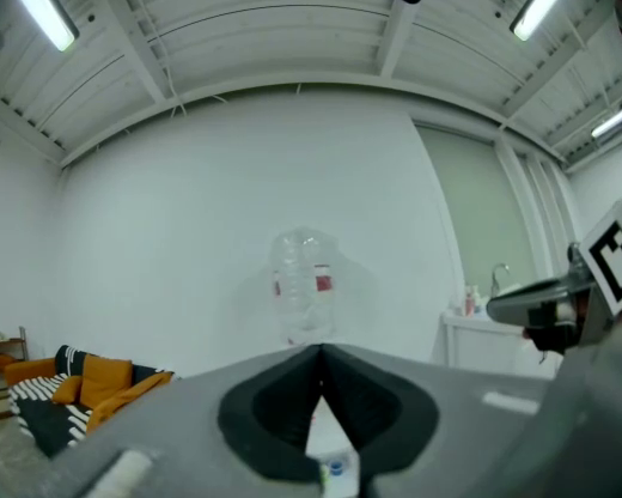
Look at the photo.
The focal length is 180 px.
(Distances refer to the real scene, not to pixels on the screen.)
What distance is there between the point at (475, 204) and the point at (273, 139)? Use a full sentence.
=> Measured in 3D, the distance from the point at (475, 204) to the point at (273, 139) is 193.3 centimeters.
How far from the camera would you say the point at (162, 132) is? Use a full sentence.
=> The camera depth at the point at (162, 132) is 130.0 centimeters.
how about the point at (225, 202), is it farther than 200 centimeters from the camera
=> no
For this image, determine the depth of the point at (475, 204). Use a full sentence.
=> From the look of it, the point at (475, 204) is 136.5 centimeters from the camera.
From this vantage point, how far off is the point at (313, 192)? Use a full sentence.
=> The distance from the camera to the point at (313, 192) is 119.1 centimeters.
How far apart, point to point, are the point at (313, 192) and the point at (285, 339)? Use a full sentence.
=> Measured point to point, the point at (313, 192) and the point at (285, 339) are 91.6 centimeters apart.
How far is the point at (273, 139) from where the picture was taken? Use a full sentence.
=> The distance from the camera to the point at (273, 139) is 128.9 centimeters.
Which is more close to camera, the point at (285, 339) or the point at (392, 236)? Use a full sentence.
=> Of the point at (285, 339) and the point at (392, 236), the shallower in depth is the point at (285, 339).
